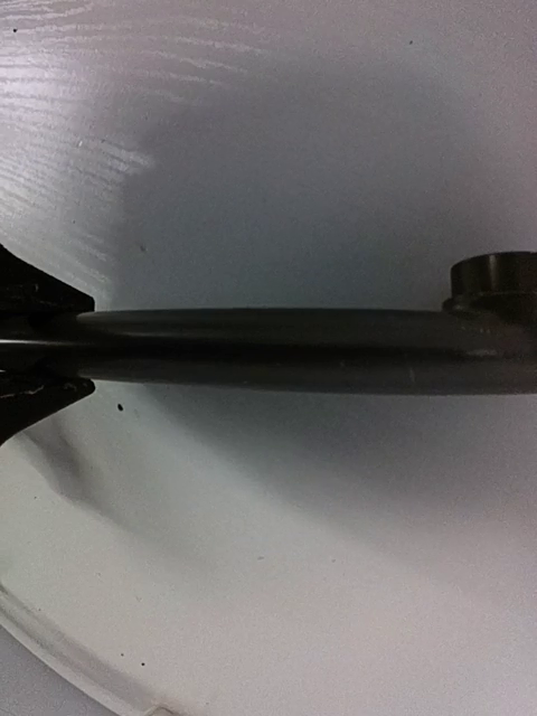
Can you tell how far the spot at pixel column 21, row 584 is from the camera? About 23.1 centimetres.
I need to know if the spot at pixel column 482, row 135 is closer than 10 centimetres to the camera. Yes.
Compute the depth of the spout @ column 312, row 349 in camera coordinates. 5.4 centimetres from the camera.
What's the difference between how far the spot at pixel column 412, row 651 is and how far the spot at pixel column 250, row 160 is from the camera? Roughly 3.5 centimetres farther from the camera.
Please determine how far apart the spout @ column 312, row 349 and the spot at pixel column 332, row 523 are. Around 7.3 centimetres, point to point.
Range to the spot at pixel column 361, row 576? About 10.9 centimetres from the camera.
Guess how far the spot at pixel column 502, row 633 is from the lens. 10.1 centimetres.
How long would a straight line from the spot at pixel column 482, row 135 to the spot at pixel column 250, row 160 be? I'd say 5.3 centimetres.
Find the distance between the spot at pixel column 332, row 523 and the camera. It's roughly 10.5 centimetres from the lens.
